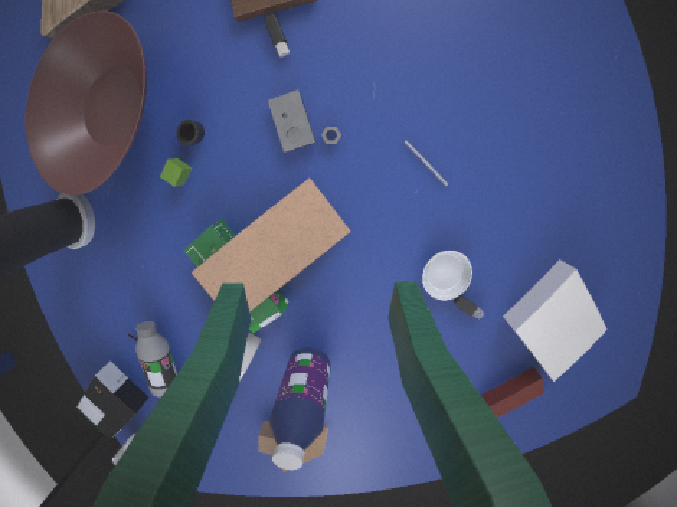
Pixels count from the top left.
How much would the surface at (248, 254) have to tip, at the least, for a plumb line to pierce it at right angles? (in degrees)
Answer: 17
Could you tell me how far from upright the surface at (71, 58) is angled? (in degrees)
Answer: 40
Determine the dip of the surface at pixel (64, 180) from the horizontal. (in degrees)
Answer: 58
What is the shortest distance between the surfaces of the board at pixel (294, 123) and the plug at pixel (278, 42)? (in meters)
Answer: 0.05
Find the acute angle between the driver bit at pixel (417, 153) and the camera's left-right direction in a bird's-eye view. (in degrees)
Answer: 44
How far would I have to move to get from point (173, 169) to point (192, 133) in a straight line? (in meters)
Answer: 0.05
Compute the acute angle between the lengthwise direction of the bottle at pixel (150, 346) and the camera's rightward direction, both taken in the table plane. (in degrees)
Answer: 87
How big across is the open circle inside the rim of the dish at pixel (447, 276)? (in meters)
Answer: 0.06
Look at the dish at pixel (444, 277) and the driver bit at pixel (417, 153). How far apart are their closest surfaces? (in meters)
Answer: 0.07
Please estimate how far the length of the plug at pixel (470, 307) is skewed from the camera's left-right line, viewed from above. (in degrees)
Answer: 33
